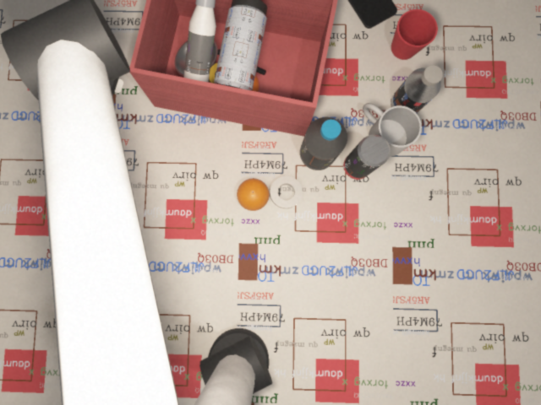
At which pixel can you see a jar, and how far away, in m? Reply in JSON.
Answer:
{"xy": [241, 44], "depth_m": 0.709}

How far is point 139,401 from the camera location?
0.231 metres

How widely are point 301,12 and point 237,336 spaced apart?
0.584 m

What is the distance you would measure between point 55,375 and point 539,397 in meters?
0.875

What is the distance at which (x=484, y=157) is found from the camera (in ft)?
2.814

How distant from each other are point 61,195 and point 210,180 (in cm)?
54.0

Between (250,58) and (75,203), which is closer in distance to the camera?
(75,203)

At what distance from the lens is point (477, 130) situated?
864mm

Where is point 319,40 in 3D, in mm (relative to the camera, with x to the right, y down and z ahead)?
(95, -318, 872)

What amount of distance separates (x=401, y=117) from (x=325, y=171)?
17.0 centimetres

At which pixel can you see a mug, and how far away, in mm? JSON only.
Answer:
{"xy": [395, 126], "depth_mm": 857}

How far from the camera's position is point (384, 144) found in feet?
2.358

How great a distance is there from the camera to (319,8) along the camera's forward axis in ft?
2.503

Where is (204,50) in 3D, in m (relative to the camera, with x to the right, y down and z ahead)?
(-0.107, -0.248, 0.714)

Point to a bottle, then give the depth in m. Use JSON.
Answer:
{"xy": [418, 89], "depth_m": 0.755}

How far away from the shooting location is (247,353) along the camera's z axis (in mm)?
681

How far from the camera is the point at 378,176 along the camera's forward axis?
0.849 metres

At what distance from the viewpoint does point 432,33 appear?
0.817 metres

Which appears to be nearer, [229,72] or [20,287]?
[229,72]

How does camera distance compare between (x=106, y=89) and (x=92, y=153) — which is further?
(x=106, y=89)

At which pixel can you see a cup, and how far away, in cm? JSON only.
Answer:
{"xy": [414, 33], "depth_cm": 86.3}
